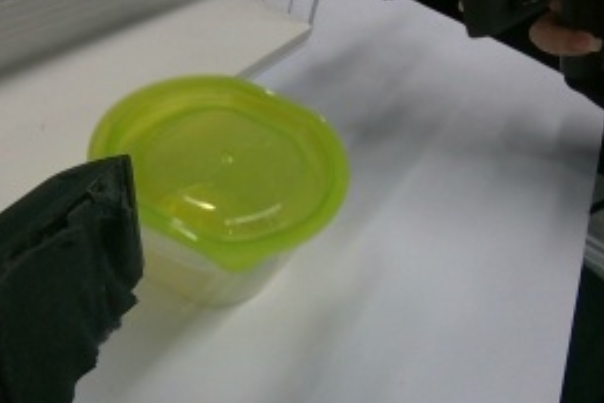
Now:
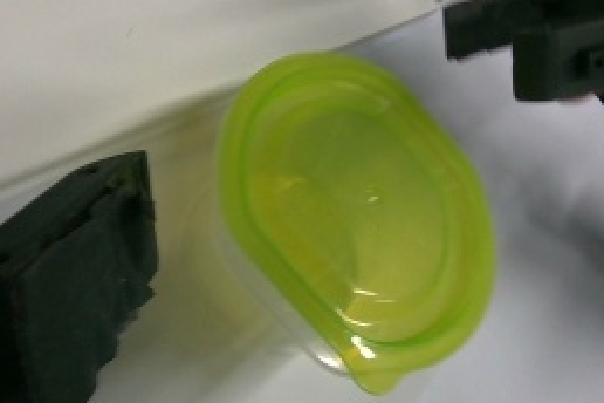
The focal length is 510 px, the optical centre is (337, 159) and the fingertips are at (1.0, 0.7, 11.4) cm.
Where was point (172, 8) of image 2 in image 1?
[75, 101]
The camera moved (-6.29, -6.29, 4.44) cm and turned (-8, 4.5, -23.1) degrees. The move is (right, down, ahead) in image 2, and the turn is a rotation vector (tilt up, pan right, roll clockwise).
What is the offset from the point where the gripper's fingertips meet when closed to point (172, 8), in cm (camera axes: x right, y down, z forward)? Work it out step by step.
Match in image 1: (75, 101)
Lens distortion: small
Corrected for the turn = (75, 101) rotated by (8, -4.5, 23.1) degrees = (74, -92)
Disparity in y = -92 - 8 = -100 px
Pixels from centre = -92 - 159 = -251 px
Depth = (focal length · move down - pixels from centre · move ahead) / disparity = (510 · (-6.29) - (-251) · 4.44) / (-100) = (-3207.9 - (-1114.44)) / (-100) = -2093.46 / (-100) = 20.9 cm
Right of the camera = (x - centre x) · depth / focal length = (172 - 337) · 20.9 / 510 = -6.8 cm
Down from the camera = (y - centre y) · depth / focal length = (8 - 159) · 20.9 / 510 = -6.2 cm
From the fingertips = (right, down, depth) - fingertips = (-6.8, -6.2, 20.9) - (1.0, 0.7, 11.4) = (-7.8, -6.9, 9.5) cm
Between the fingers? no
